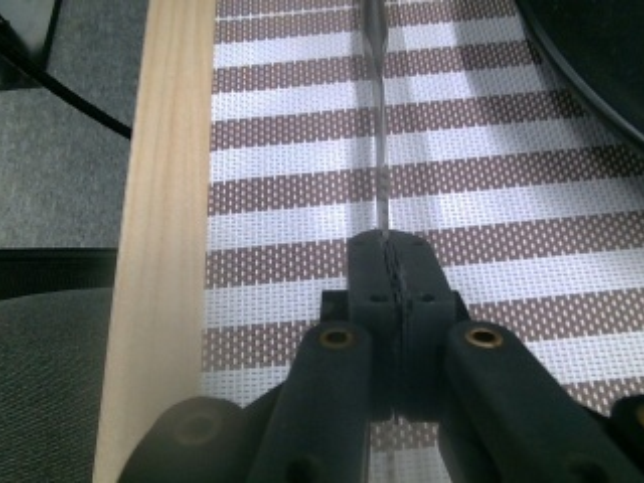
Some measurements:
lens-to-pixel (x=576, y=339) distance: 0.111 meters.
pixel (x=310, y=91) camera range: 0.148 meters.
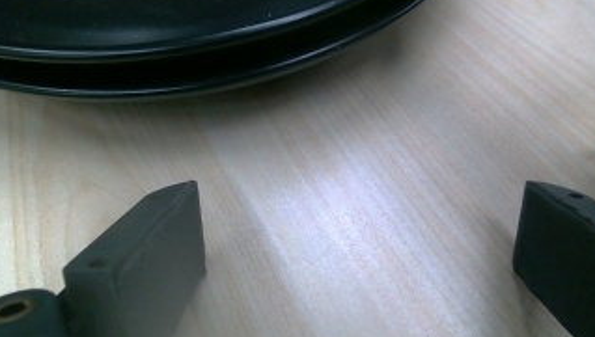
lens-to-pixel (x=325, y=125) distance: 0.124 meters.
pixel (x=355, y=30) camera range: 0.104 meters.
